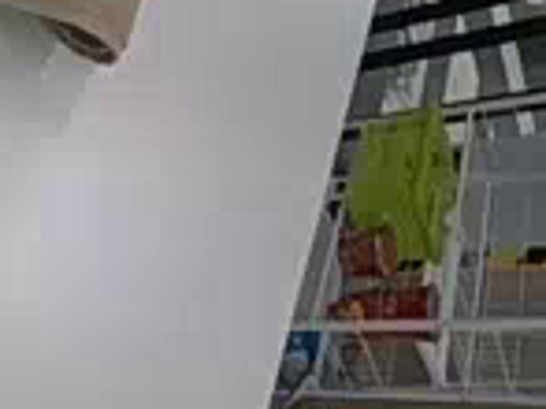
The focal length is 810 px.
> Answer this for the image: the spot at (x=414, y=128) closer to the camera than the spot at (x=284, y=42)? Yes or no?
no
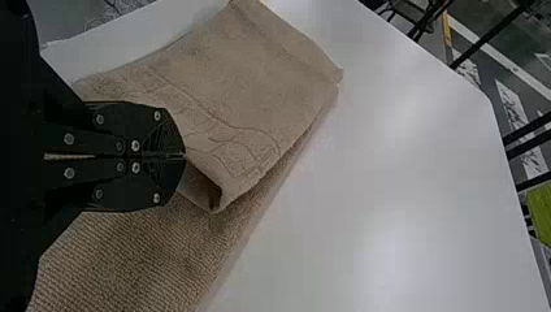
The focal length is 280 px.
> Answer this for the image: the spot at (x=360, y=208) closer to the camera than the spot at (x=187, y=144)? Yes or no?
no
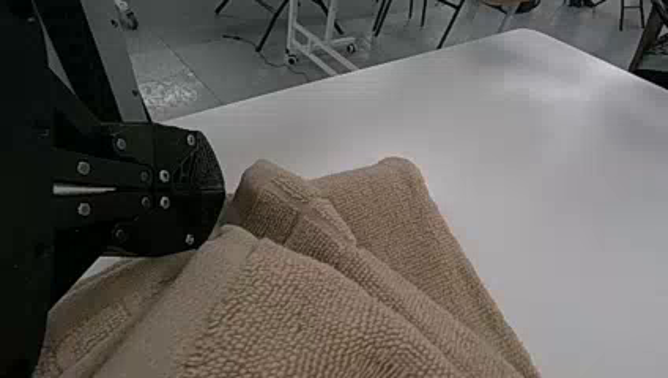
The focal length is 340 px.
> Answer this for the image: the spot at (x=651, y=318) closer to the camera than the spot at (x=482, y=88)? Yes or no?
yes
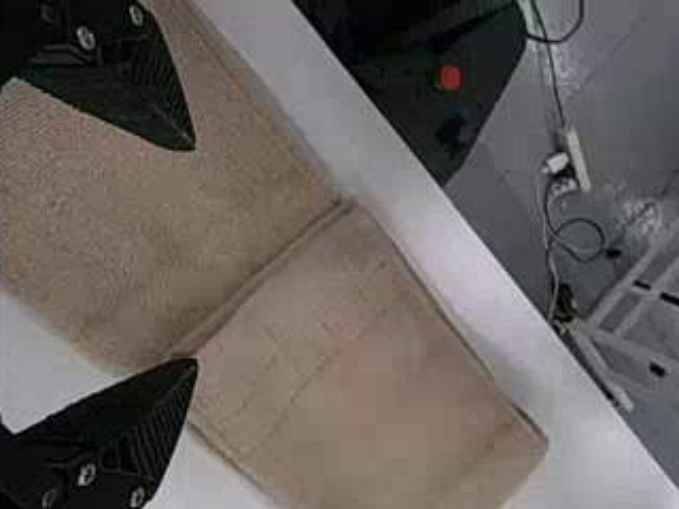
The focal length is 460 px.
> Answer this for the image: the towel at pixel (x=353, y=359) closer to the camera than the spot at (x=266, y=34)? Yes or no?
no
